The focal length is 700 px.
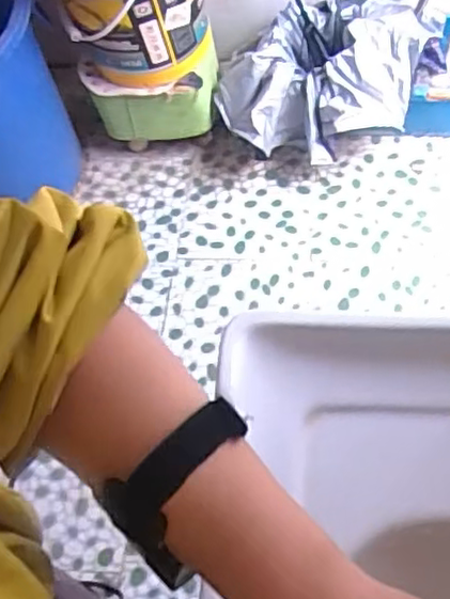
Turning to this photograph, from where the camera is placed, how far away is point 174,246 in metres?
1.596

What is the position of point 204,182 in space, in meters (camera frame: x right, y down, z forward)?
(-0.046, -0.287, 1.666)

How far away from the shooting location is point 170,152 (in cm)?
172.4

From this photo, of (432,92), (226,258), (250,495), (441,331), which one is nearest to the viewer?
(250,495)

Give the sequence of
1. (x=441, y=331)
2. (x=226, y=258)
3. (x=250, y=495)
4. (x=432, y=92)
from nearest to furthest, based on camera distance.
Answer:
(x=250, y=495) → (x=441, y=331) → (x=432, y=92) → (x=226, y=258)

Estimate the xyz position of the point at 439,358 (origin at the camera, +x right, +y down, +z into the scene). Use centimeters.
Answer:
(16.4, 4.4, 52.6)

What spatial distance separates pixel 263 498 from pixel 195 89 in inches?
50.59

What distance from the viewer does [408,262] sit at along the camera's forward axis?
149.6 cm

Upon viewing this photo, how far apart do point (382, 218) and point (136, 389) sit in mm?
1248

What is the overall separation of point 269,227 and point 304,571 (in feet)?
4.204

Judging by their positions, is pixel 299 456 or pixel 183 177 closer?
pixel 299 456

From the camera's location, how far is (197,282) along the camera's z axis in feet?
5.083

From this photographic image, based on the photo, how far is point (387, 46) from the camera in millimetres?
1387

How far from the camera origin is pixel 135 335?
36.4 centimetres

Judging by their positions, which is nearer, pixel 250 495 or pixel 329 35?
pixel 250 495

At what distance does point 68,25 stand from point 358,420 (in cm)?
113.3

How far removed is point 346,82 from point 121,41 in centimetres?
47.0

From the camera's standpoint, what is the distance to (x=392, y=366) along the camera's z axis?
21.10 inches

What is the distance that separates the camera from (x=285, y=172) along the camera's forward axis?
1631 millimetres

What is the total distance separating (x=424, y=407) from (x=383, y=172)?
3.641 ft

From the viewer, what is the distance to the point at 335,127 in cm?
142.7

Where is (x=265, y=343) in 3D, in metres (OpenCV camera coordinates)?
(0.033, 0.032, 0.544)

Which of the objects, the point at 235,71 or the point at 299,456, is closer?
the point at 299,456
